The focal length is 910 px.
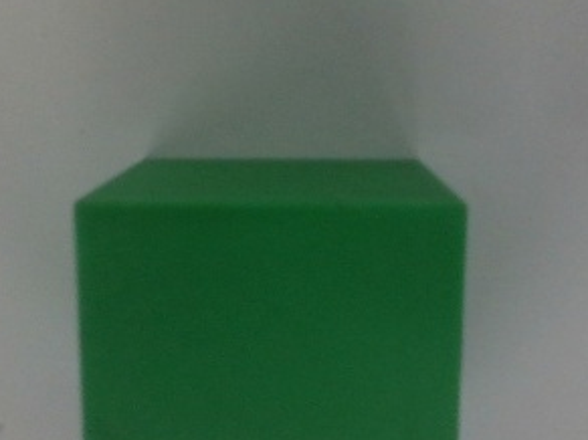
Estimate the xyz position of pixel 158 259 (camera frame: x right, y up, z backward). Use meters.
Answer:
(-0.017, -0.005, -0.116)

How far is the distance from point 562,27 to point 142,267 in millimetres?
87

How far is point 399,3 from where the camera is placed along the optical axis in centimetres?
15.8

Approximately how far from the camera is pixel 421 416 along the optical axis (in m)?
0.120

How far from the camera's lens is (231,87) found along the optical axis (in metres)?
0.161

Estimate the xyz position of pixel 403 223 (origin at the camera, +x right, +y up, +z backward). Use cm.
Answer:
(1.4, 0.0, -11.7)

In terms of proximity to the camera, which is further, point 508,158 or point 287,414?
point 508,158

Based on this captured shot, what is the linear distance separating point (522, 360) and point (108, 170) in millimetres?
83

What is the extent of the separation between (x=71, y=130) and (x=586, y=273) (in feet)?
0.315

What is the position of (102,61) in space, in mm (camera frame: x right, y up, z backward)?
(-34, 28, -161)

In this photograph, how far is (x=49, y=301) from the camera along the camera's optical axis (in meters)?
0.168

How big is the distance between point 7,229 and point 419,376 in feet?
0.280

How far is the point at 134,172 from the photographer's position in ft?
0.509

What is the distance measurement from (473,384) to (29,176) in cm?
9.0

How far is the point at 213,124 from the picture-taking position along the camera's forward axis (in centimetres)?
16.2

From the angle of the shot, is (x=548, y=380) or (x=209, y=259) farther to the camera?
(x=548, y=380)

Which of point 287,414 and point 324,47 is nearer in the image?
point 287,414

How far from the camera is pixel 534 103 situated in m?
0.161

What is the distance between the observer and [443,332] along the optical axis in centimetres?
11.9

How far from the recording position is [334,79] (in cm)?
16.0

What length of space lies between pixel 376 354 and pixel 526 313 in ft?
0.194
